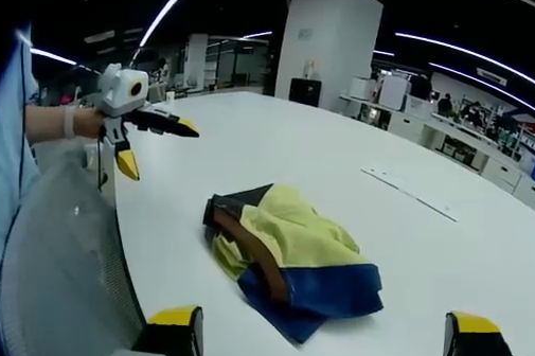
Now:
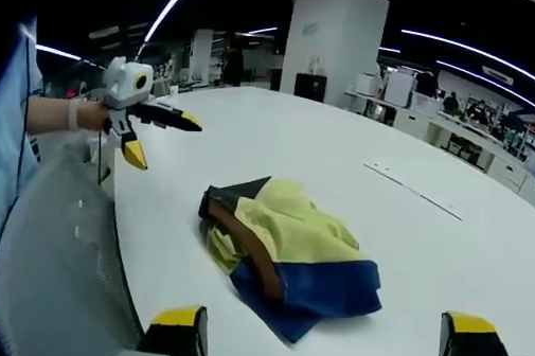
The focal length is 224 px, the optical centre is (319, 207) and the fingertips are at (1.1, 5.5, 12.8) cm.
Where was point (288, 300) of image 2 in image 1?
[294, 303]
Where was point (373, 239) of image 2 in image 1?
[373, 243]
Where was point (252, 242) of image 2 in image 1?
[258, 248]
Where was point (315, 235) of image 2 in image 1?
[318, 240]
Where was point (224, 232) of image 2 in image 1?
[229, 239]
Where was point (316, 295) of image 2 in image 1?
[321, 297]
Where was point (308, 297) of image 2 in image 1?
[314, 300]
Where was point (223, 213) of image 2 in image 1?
[228, 220]
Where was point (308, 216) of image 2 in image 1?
[310, 222]
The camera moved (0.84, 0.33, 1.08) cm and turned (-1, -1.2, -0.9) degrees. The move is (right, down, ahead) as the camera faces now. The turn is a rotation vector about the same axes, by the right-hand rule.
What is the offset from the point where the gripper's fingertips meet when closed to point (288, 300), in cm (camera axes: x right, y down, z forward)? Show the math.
Same point in image 1: (294, 303)
Lens distortion: small
Corrected for the turn = (294, 303) rotated by (1, 1.2, 0.9) degrees = (297, 298)
Disparity in x = 297 - 288 = 9 px, too small to triangulate
Depth ≈ 20.9 cm
Right of the camera ≈ -3.1 cm
Down from the camera ≈ 9.2 cm
Offset = (right, down, depth) - fingertips = (-3.1, 9.2, 20.9) - (1.1, 5.5, 12.8) = (-4.2, 3.7, 8.1) cm
Between the fingers? no
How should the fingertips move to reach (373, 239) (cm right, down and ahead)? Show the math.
Same point in image 1: (373, 243)
Lens distortion: small
Corrected for the turn = (373, 243) rotated by (1, 1.2, 0.9) degrees = (377, 240)
Disparity in x = 377 - 373 = 4 px, too small to triangulate
Depth ≈ 33.5 cm
Right of the camera ≈ 8.3 cm
Down from the camera ≈ 4.9 cm
Offset = (right, down, depth) - fingertips = (8.3, 4.9, 33.5) - (1.1, 5.5, 12.8) = (7.2, -0.6, 20.7) cm
Between the fingers? no
